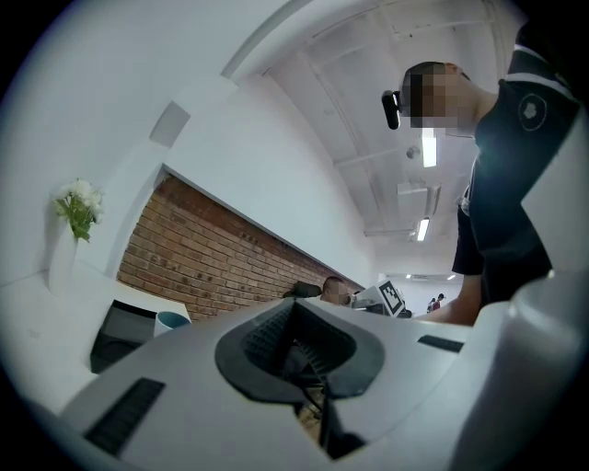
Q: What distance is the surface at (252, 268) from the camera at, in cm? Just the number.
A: 114
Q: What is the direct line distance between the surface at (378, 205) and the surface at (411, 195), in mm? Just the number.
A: 1040
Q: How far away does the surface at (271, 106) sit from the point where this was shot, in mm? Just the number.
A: 1146
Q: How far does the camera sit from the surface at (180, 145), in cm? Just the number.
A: 61
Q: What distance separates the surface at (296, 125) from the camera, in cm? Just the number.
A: 145
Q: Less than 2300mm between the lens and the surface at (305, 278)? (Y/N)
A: Y.
